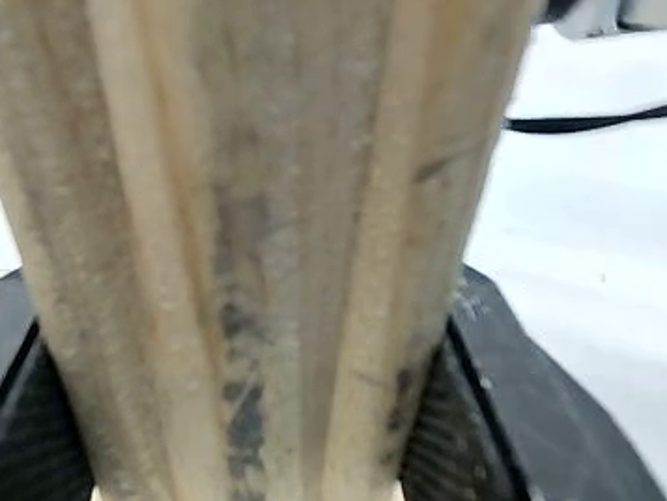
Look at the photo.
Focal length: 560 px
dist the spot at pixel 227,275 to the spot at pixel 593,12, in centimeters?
19.7 cm
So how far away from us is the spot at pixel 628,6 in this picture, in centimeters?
20.1 cm
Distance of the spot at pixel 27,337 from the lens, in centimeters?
6.0 cm
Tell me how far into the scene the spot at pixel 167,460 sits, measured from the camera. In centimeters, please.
6.8 cm
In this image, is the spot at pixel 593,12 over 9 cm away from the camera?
yes
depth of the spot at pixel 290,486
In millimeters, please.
74 mm
